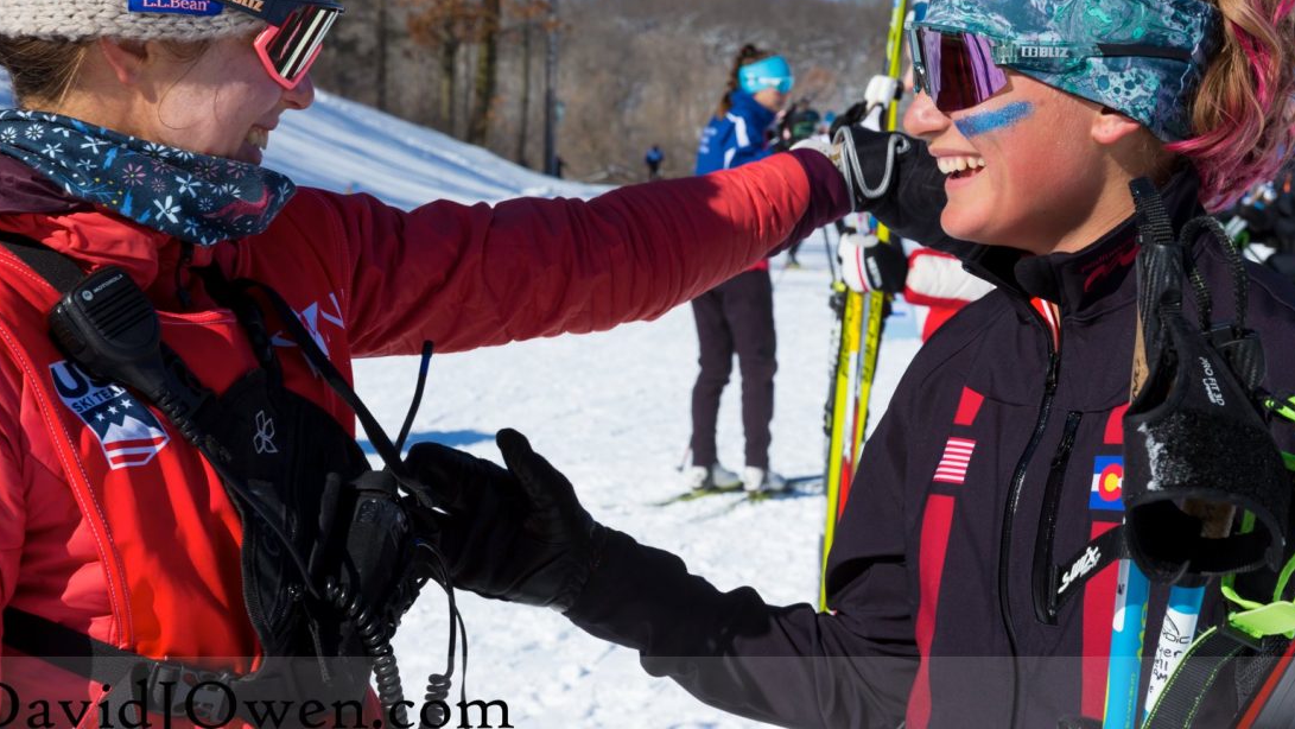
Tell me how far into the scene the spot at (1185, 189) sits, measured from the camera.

4.6 feet

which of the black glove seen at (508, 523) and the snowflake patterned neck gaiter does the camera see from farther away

the black glove

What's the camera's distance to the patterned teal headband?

4.6 feet

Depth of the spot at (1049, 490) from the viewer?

4.4 feet

